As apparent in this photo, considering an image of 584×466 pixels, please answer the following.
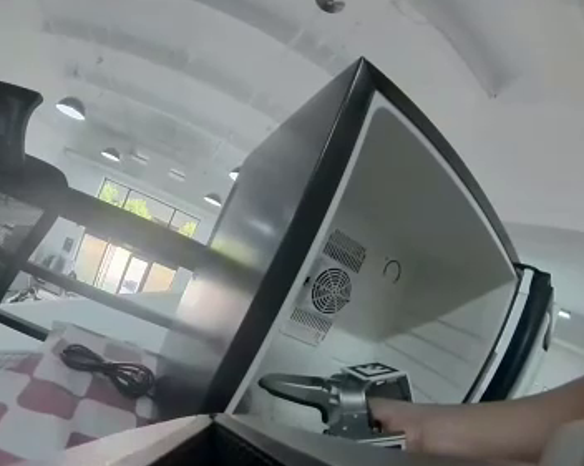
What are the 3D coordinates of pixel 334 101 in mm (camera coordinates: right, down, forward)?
(40, -111, 221)

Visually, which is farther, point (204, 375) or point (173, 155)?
point (173, 155)

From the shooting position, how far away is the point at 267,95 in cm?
348.9

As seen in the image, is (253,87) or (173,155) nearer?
(253,87)

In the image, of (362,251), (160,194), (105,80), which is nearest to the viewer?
(362,251)

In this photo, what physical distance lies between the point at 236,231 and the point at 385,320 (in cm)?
38.5

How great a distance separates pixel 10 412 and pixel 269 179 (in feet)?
1.416

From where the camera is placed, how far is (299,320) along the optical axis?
0.434 meters

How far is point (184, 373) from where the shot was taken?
0.229 m

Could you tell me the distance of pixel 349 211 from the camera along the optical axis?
428mm

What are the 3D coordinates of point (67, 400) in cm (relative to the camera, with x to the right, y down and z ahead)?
(-30.2, 22.6, 20.0)

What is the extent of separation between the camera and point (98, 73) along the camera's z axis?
2.873 metres

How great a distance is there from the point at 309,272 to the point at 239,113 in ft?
12.900

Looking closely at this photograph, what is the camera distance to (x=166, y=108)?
365.8 cm

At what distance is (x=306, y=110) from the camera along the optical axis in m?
0.282

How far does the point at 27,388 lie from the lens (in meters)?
0.169

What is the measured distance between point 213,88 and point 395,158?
3.890 metres

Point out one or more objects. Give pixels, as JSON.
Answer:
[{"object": "coiled black cable", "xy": [108, 365]}]
